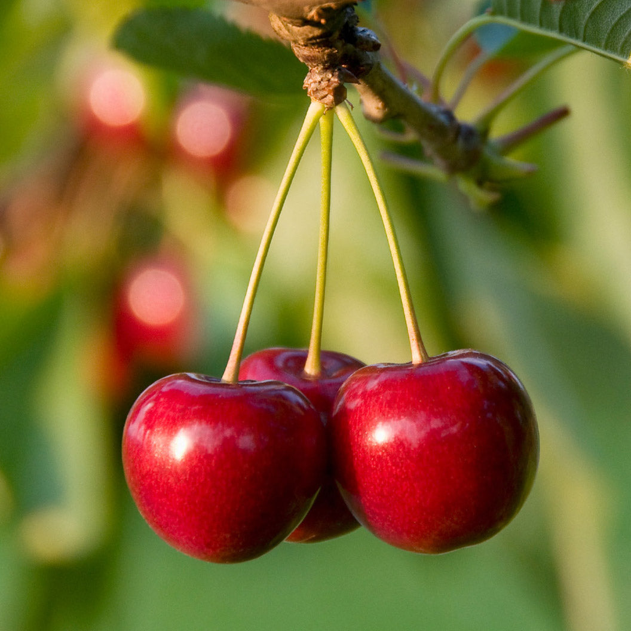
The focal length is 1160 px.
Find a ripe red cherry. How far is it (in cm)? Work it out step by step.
Position in the image: (434, 449)
Opposite edges: (334, 468), (536, 431)
Size in pixels = √((536 - 334)² + (468 - 431)²) = 205 px
Actual size ≈ 2.3 cm
Distance from the camera = focal length × actual size / size in pixels = 1160 × 2.3 / 205 = 13.0 cm
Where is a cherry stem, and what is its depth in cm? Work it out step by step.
Position in the image: (267, 240)
Opposite edges: (223, 380), (314, 102)
Size in pixels = √((314 - 223)² + (380 - 102)²) = 293 px
Actual size ≈ 3.5 cm
Distance from the camera = focal length × actual size / size in pixels = 1160 × 3.5 / 293 = 13.9 cm
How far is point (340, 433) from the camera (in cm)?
13.5
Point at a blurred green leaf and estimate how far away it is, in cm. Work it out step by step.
Position in the image: (210, 51)
Opposite edges: (121, 24), (303, 77)
Size in pixels = √((303 - 121)² + (77 - 24)²) = 190 px
Actual size ≈ 2.6 cm
Distance from the camera = focal length × actual size / size in pixels = 1160 × 2.6 / 190 = 15.9 cm
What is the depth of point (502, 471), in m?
0.131
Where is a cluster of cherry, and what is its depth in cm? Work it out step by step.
Position in the image: (330, 431)
Opposite edges: (122, 447), (532, 416)
Size in pixels = √((532 - 122)² + (447 - 416)²) = 411 px
Actual size ≈ 4.7 cm
Distance from the camera = focal length × actual size / size in pixels = 1160 × 4.7 / 411 = 13.3 cm
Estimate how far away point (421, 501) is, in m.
0.131
